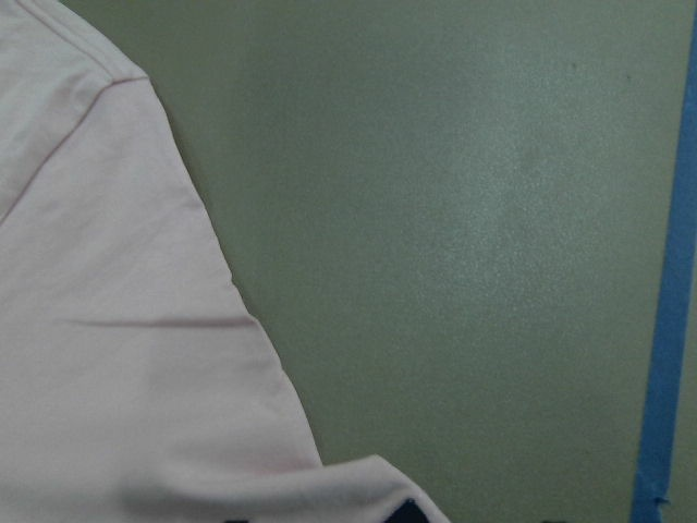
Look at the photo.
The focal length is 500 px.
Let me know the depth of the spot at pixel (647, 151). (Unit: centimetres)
18.5 cm

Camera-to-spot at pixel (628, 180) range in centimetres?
18.2 cm

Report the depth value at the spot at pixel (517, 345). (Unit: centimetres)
16.5 cm

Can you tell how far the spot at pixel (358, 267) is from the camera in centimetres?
17.5 cm

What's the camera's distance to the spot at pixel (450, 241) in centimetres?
17.7 cm

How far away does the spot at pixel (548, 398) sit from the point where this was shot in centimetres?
16.0 cm

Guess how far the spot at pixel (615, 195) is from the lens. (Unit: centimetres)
18.0 cm

